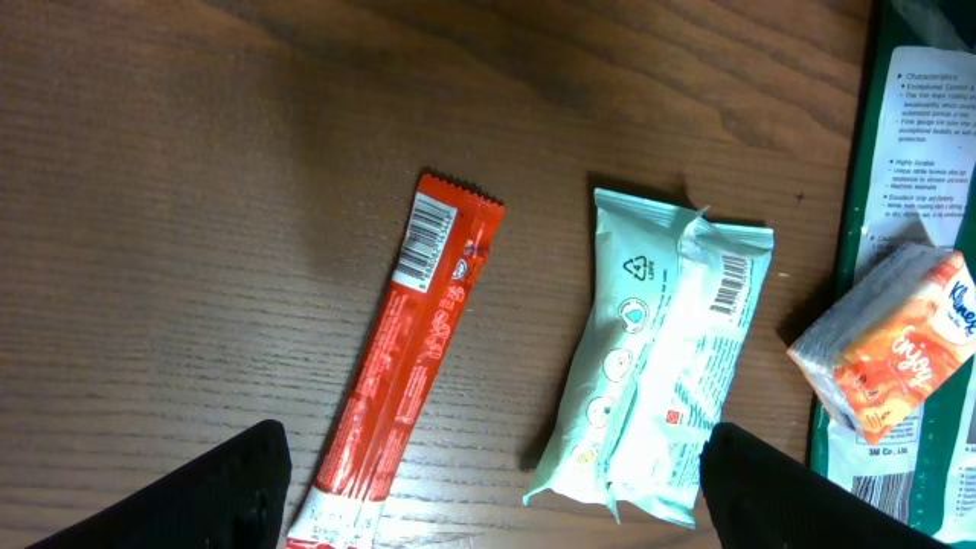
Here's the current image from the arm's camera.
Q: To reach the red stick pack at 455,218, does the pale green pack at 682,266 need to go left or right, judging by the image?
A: left
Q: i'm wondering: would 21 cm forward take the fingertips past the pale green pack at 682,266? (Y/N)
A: Y
